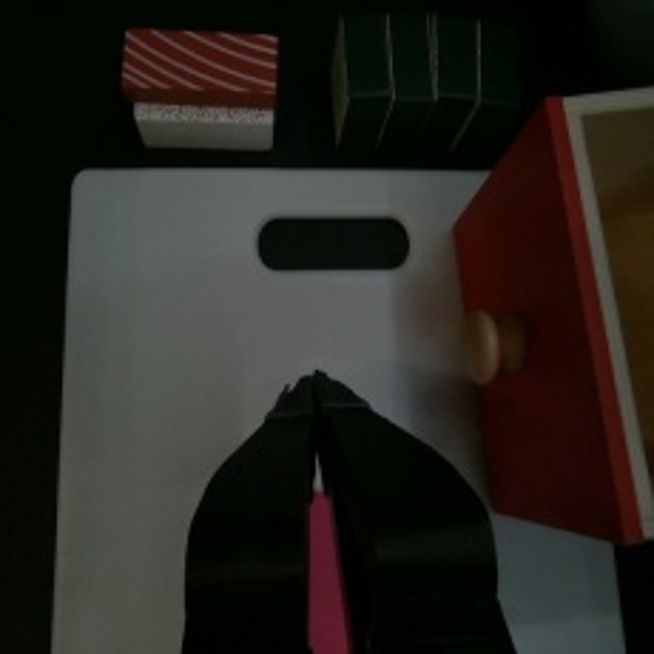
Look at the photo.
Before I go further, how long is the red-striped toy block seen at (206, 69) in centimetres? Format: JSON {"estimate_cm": 7.2}
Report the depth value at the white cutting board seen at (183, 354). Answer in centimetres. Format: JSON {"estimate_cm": 22.1}
